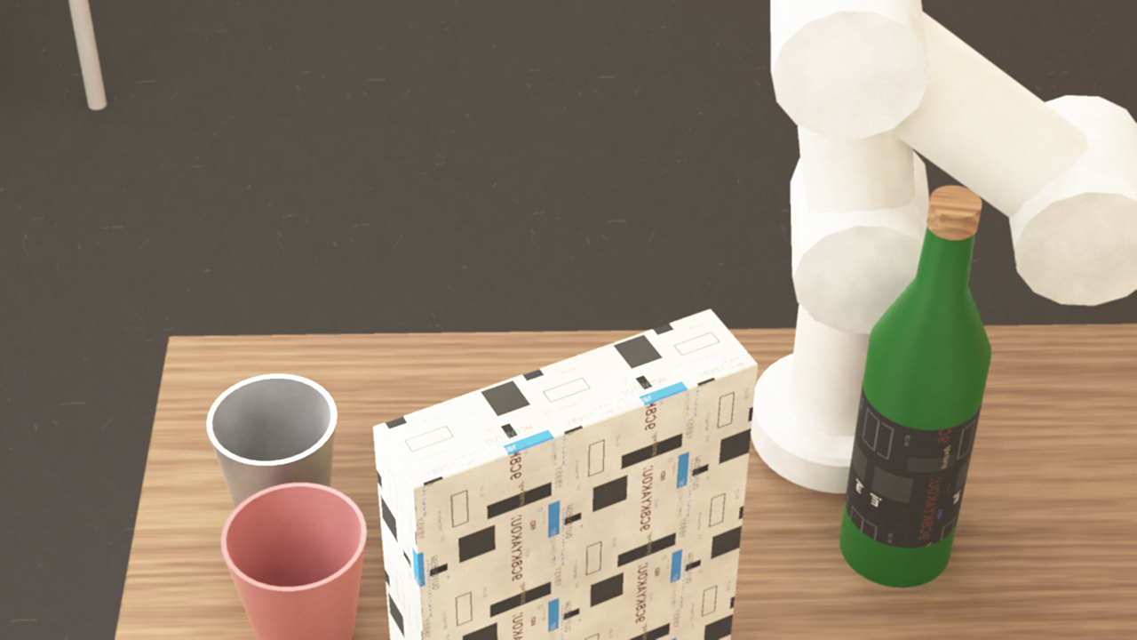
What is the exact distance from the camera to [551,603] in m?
1.135

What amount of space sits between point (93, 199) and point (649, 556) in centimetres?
195.9

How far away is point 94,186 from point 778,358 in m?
1.716

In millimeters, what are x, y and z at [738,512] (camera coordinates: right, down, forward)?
(101, 114, 1169)

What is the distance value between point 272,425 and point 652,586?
1.059 feet

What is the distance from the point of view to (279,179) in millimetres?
2974

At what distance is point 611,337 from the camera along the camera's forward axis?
4.960ft

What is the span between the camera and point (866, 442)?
1266mm

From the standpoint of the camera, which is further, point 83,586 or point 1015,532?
point 83,586

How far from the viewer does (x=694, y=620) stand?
121.7cm

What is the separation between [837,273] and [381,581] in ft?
1.206

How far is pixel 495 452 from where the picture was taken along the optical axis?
1.038 meters

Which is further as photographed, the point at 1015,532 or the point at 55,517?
the point at 55,517

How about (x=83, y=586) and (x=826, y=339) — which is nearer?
(x=826, y=339)

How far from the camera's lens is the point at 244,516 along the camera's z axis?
125.7 centimetres

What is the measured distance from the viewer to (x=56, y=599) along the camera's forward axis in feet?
7.752

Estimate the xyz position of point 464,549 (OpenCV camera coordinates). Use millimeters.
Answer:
(-56, 124, 1068)
